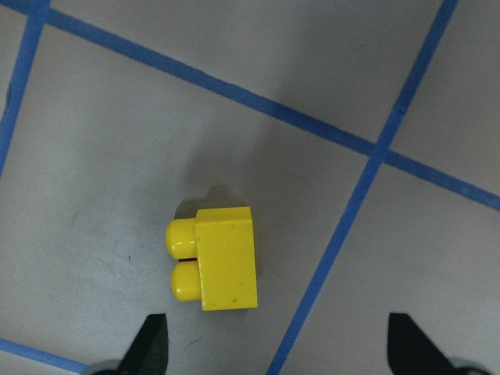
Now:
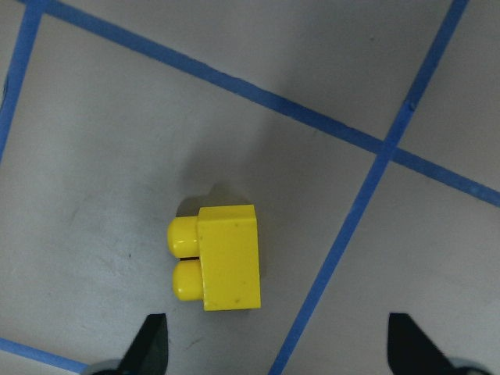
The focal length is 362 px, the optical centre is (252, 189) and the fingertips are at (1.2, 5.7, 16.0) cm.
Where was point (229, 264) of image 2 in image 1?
[226, 263]
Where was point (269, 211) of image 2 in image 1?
[264, 213]
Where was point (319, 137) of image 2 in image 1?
[313, 140]
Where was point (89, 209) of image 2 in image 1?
[89, 212]
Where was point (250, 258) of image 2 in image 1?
[245, 257]
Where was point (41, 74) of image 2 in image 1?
[41, 82]
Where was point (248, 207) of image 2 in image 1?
[244, 209]
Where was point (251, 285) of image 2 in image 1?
[248, 285]
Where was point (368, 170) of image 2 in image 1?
[361, 172]
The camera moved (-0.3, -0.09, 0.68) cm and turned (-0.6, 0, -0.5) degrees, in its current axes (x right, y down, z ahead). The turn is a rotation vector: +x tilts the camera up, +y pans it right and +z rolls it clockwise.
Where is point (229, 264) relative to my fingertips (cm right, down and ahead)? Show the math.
In image 1: (226, 263)
Lens distortion: small
Without the rotation = (226, 263) rotated by (0.6, 0, 0.5) degrees = (225, 259)
Disparity in y = 259 - 264 = -5 px, too small to triangulate
Depth by eye ≈ 23.0 cm
Right of the camera = (x - centre x) · depth / focal length = (229 - 252) · 23.0 / 362 = -1.5 cm
Down from the camera = (y - centre y) · depth / focal length = (264 - 189) · 23.0 / 362 = 4.8 cm
From the fingertips = (right, down, depth) - fingertips = (-1.5, 4.8, 23.0) - (1.2, 5.7, 16.0) = (-2.7, -0.9, 7.0) cm
Between the fingers? no
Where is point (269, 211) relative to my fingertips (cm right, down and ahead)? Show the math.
In image 1: (264, 213)
Lens distortion: small
Without the rotation = (264, 213) rotated by (0.6, 0, 0.5) degrees = (264, 209)
Disparity in x = 264 - 269 = -5 px, too small to triangulate
Depth by eye ≈ 25.6 cm
Right of the camera = (x - centre x) · depth / focal length = (269 - 252) · 25.6 / 362 = 1.2 cm
Down from the camera = (y - centre y) · depth / focal length = (211 - 189) · 25.6 / 362 = 1.6 cm
From the fingertips = (right, down, depth) - fingertips = (1.2, 1.6, 25.6) - (1.2, 5.7, 16.0) = (0.0, -4.1, 9.6) cm
Between the fingers? no
